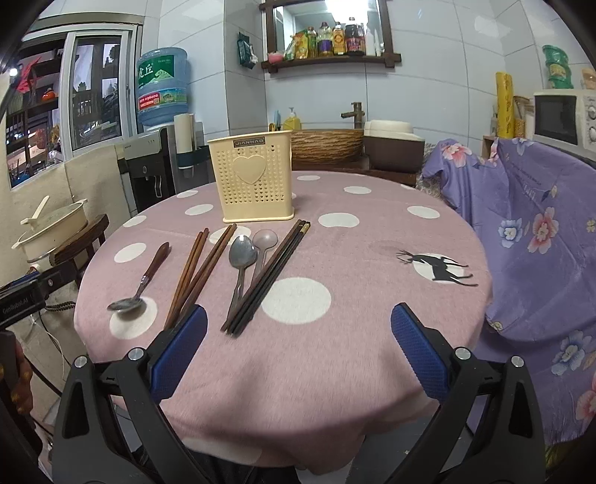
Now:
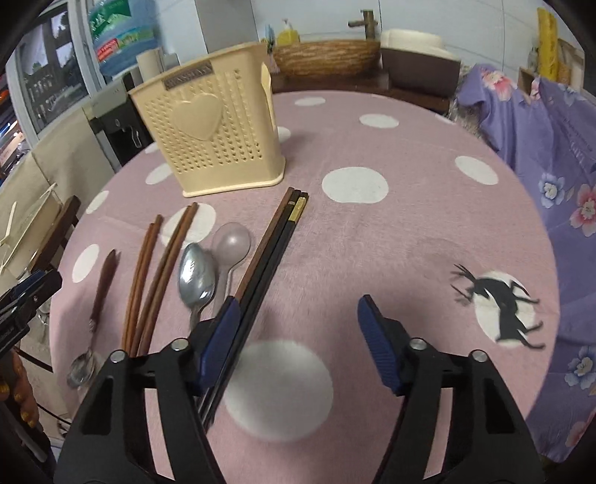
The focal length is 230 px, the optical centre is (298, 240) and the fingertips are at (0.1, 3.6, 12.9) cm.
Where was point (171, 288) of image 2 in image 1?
[222, 259]
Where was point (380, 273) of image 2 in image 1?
[353, 252]
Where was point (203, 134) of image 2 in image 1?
[251, 180]
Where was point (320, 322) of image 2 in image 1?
[320, 270]
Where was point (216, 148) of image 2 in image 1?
[256, 191]
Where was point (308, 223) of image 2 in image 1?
[311, 234]
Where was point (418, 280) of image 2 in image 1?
[375, 255]
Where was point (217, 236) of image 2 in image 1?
[256, 235]
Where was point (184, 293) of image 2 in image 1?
[235, 258]
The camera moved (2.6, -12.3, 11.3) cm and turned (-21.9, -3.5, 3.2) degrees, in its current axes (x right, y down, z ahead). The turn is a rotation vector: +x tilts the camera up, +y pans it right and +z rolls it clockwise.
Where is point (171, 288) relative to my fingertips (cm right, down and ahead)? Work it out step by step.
In image 1: (222, 259)
Lens distortion: large, but it mostly cancels out here
Without the rotation = (222, 259) rotated by (21.9, 3.5, -3.2) degrees = (233, 173)
Parallax in y = 173 - 288 = -115 px
Pixels from centre = 173 - 240 = -67 px
Depth = (focal length * move down - pixels from centre * move ahead) / parallax = (230 * (-12.3) - (-67) * 11.3) / (-115) = (-2829 - (-757.1)) / (-115) = -2071.9 / (-115) = 18.0 cm
Right of the camera ≈ -11.4 cm
Down from the camera ≈ 4.3 cm
Offset = (right, down, depth) - fingertips = (-11.4, 4.3, 18.0) - (0.1, 3.6, 12.9) = (-11.5, 0.7, 5.1) cm
Between the fingers? no
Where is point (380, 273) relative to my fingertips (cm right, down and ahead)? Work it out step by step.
In image 1: (353, 252)
Lens distortion: small
Without the rotation = (353, 252) rotated by (21.9, 3.5, -3.2) degrees = (370, 157)
Parallax in y = 157 - 273 = -116 px
Pixels from centre = 157 - 240 = -83 px
Depth = (focal length * move down - pixels from centre * move ahead) / parallax = (230 * (-12.3) - (-83) * 11.3) / (-116) = (-2829 - (-937.9)) / (-116) = -1891.1 / (-116) = 16.3 cm
Right of the camera ≈ 6.2 cm
Down from the camera ≈ 2.5 cm
Offset = (right, down, depth) - fingertips = (6.2, 2.5, 16.3) - (0.1, 3.6, 12.9) = (6.1, -1.1, 3.4) cm
Between the fingers? no
